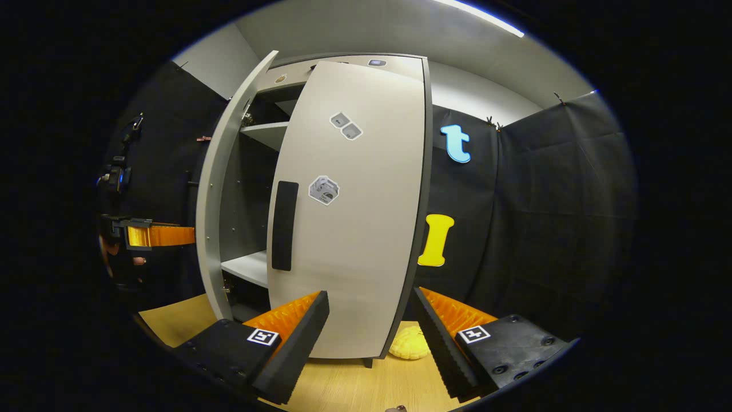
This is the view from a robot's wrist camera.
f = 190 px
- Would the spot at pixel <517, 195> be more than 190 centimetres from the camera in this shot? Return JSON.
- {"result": false}
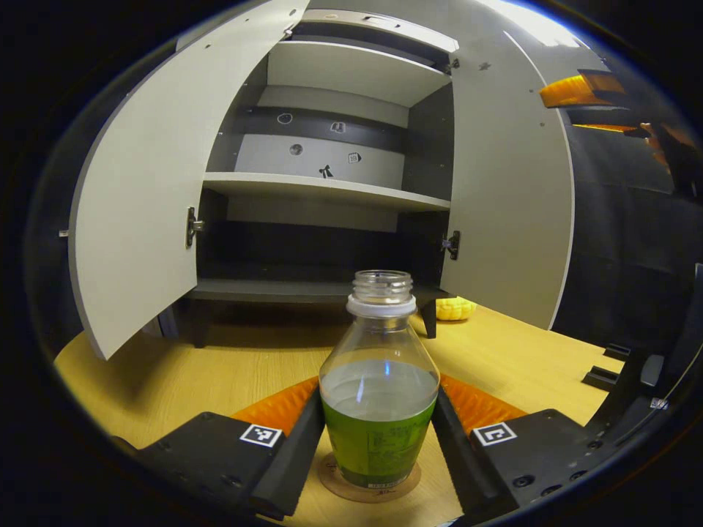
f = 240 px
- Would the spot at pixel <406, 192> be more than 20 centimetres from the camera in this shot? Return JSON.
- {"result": true}
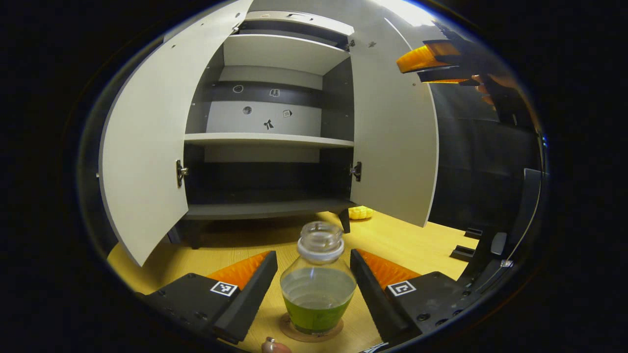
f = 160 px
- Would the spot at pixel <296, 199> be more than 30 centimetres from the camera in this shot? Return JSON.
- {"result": true}
